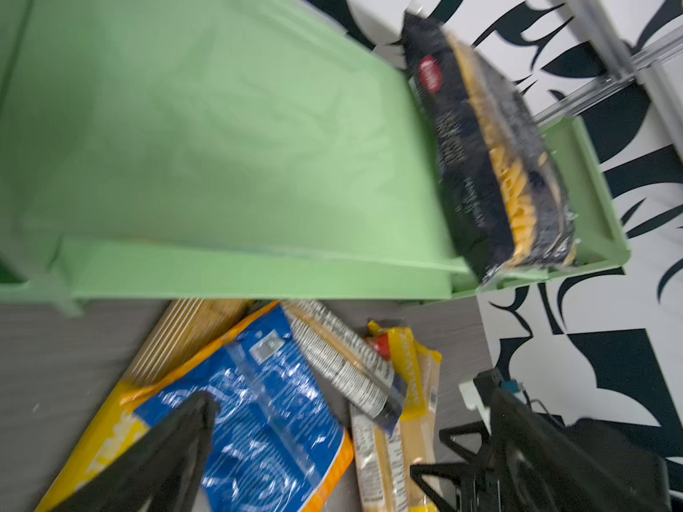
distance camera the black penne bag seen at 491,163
roughly 23.9 cm
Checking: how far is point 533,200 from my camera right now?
roughly 24.8 cm
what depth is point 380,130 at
roughly 24.0 cm
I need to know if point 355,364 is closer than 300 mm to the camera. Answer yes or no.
no
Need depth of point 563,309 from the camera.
roughly 65.8 cm
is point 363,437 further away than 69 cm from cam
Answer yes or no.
no
